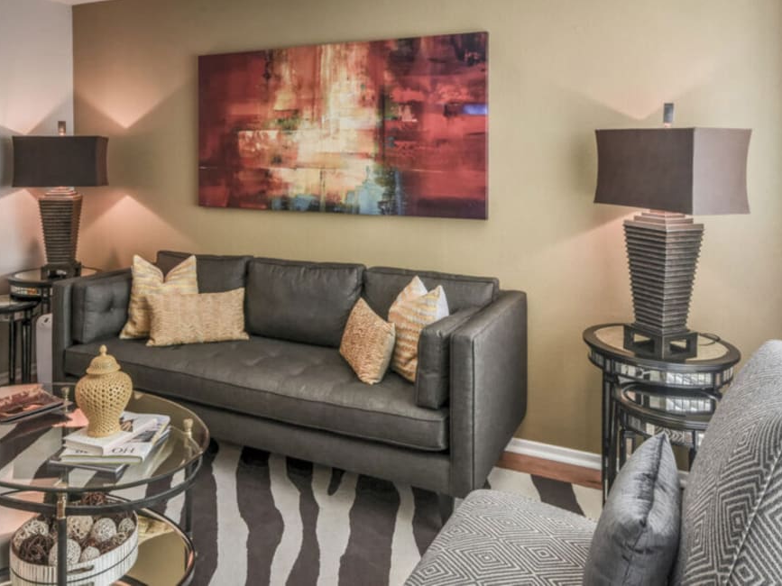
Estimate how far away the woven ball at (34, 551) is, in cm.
202.3
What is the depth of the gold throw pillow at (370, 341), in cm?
302.1
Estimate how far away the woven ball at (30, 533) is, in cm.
210.4
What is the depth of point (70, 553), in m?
2.00
